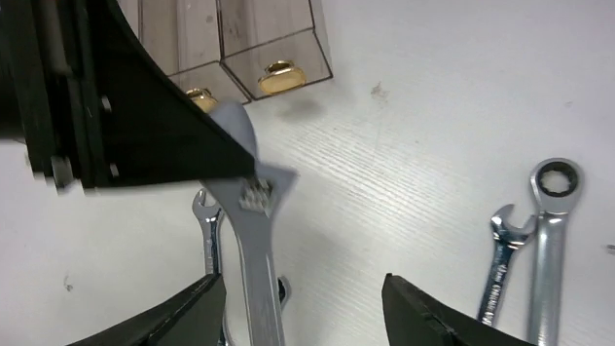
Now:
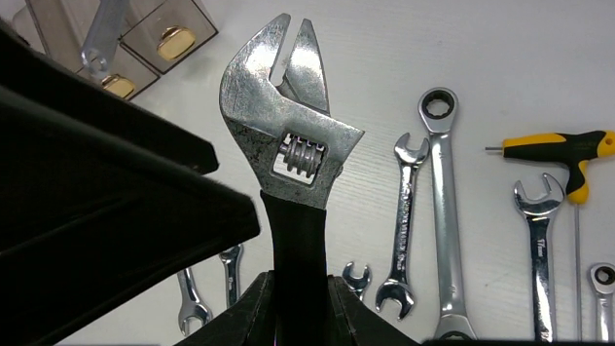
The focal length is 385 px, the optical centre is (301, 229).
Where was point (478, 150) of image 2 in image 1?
[599, 246]
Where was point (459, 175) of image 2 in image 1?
[569, 271]
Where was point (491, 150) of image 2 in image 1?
[614, 249]
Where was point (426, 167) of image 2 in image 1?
[528, 251]
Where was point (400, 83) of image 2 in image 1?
[512, 142]
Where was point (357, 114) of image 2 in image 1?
[452, 169]
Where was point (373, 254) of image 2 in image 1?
hidden
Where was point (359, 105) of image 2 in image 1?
[456, 159]
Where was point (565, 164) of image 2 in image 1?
out of view
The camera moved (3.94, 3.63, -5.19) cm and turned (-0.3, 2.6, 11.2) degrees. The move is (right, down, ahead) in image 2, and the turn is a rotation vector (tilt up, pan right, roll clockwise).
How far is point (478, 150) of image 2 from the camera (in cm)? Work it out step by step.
In image 1: (599, 246)
Lens distortion: small
Corrected for the turn = (599, 246) rotated by (0.3, -2.6, -11.2) degrees = (570, 189)
Parallax in x = 570 - 478 = 92 px
Pixels from centre = 570 - 301 = 269 px
Depth = (focal length * move right - pixels from centre * move ahead) / parallax = (385 * 3.94 - 269 * (-5.19)) / 92 = (1516.9 - (-1396.11)) / 92 = 2913.01 / 92 = 31.7 cm
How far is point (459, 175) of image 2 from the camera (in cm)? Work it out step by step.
In image 1: (569, 271)
Lens distortion: small
Corrected for the turn = (569, 271) rotated by (0.3, -2.6, -11.2) degrees = (547, 218)
Parallax in x = 547 - 459 = 88 px
Pixels from centre = 547 - 301 = 246 px
Depth = (focal length * move right - pixels from centre * move ahead) / parallax = (385 * 3.94 - 246 * (-5.19)) / 88 = (1516.9 - (-1276.74)) / 88 = 2793.64 / 88 = 31.7 cm
